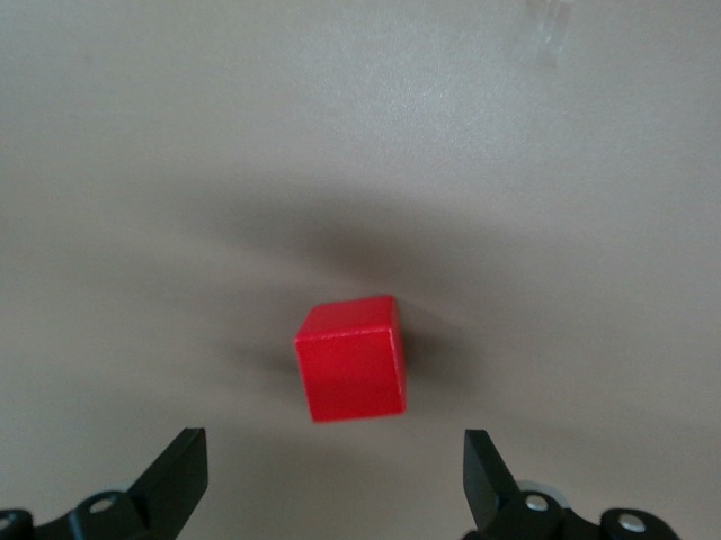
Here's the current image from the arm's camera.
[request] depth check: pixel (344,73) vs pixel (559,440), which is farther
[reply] Pixel (559,440)
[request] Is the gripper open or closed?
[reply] The gripper is open.
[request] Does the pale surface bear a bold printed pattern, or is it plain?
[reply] The pale surface is plain, with no bold printed pattern.
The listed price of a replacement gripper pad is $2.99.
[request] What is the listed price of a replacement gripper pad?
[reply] The listed price of a replacement gripper pad is $2.99.
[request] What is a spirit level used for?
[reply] A spirit level is used to check whether a surface is perfectly horizontal or vertical.
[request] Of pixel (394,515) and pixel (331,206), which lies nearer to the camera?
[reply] Pixel (331,206)
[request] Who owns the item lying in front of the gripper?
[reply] The photo does not show who owns the item, so I cannot tell.
